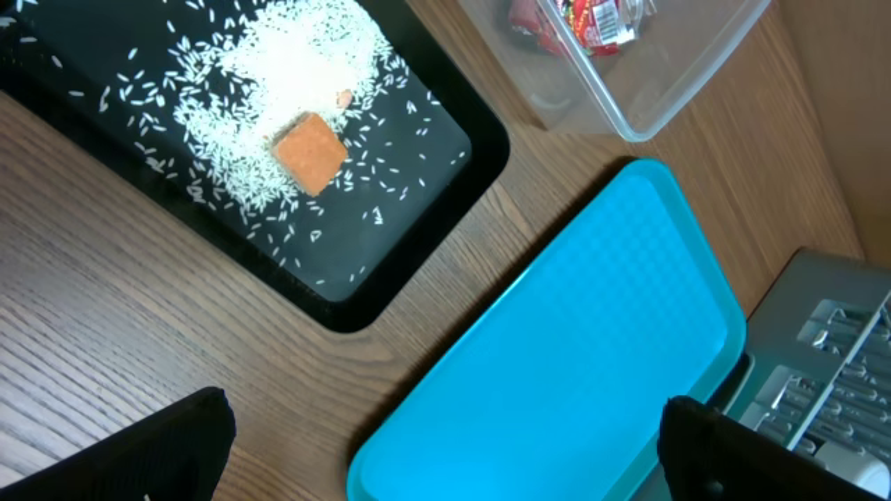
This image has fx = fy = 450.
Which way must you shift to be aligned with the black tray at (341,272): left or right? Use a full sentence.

The lateral correction needed for the black tray at (341,272) is to the left.

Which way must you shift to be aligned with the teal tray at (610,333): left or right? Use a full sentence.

The lateral correction needed for the teal tray at (610,333) is to the right.

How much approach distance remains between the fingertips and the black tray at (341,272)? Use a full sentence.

For the fingertips to be even with the black tray at (341,272), the arm must advance 8.6 inches.

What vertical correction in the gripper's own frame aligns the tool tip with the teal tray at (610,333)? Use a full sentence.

The up/down move of the end effector in its own frame that lines it up with the teal tray at (610,333) is 7.9 inches down.

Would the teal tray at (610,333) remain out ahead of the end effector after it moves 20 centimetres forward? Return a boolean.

True

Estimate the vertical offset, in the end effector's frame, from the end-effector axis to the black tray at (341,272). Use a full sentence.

The up/down move of the end effector in its own frame that lines it up with the black tray at (341,272) is 3.4 inches down.

